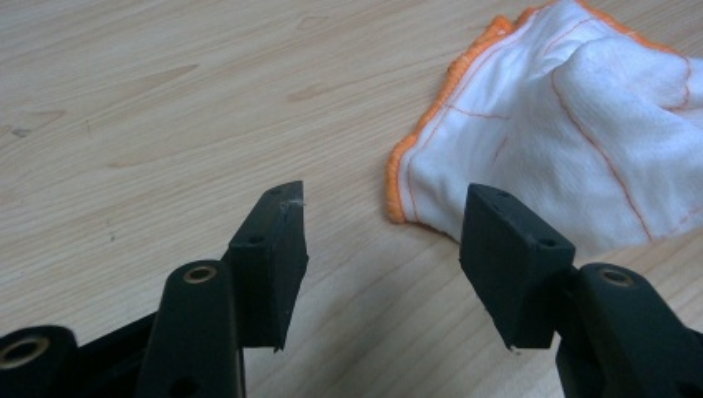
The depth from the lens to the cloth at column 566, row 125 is ten centimetres.
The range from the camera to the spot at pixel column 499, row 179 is twelve centimetres.
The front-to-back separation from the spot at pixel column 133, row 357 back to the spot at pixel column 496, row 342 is six centimetres.
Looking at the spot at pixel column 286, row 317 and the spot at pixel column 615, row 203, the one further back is the spot at pixel column 615, row 203.
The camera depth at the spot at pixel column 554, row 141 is ten centimetres.
